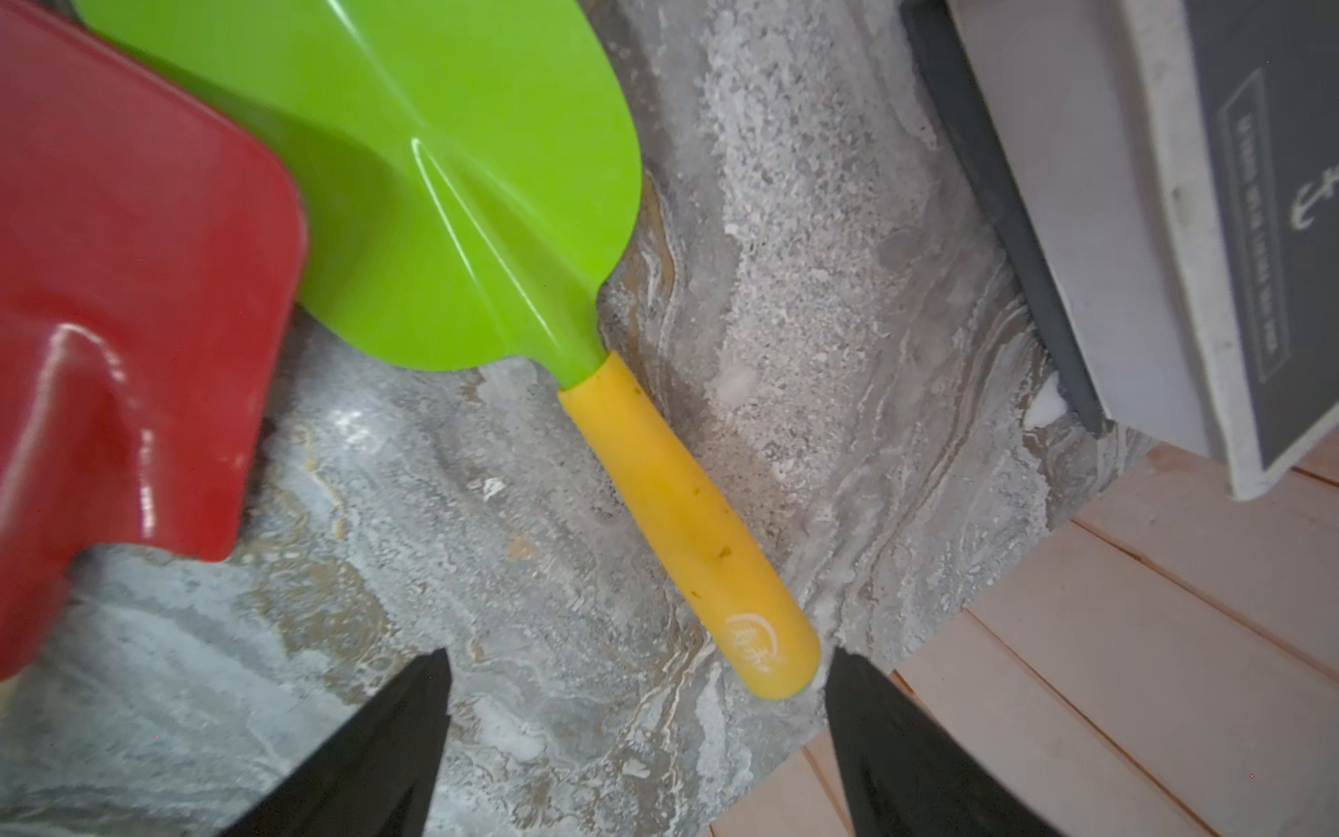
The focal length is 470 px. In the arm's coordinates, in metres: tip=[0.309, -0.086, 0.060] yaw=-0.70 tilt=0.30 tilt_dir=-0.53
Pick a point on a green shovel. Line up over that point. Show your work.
Green shovel: at (434, 181)
Going straight down, the gripper lands at: (597, 527)
Offset right in the image ≈ -0.030 m
Offset up in the image ≈ 0.086 m
Image right, in the arm's axes = (cos(yaw), sin(yaw)) = (cos(-0.70), sin(-0.70)) = (0.765, -0.644)
Image up, in the arm's axes = (-sin(yaw), cos(yaw)) = (0.644, 0.765)
Move = offset right × image right + offset up × image up = -0.030 × (0.765, -0.644) + 0.086 × (0.644, 0.765) = (0.032, 0.085) m
Target = tip + move = (0.309, -0.086) + (0.032, 0.085) = (0.341, -0.001) m
Length of the move = √(0.032² + 0.085²) = 0.091 m
Lined up before moving (within 0.02 m)? 0.091 ≥ 0.02, so no
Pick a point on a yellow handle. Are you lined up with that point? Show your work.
Yellow handle: at (688, 523)
Going straight down, the gripper lands at: (597, 527)
Offset right in the image ≈ 0.018 m
Offset up in the image ≈ 0.015 m
Image right, in the arm's axes = (cos(yaw), sin(yaw)) = (cos(-0.70), sin(-0.70)) = (0.765, -0.644)
Image up, in the arm's axes = (-sin(yaw), cos(yaw)) = (0.644, 0.765)
Move = offset right × image right + offset up × image up = 0.018 × (0.765, -0.644) + 0.015 × (0.644, 0.765) = (0.023, 0.000) m
Target = tip + move = (0.309, -0.086) + (0.023, 0.000) = (0.332, -0.086) m
Length of the move = √(0.023² + 0.000²) = 0.023 m
Lined up (within 0.02 m)? 0.023 ≥ 0.02, so no
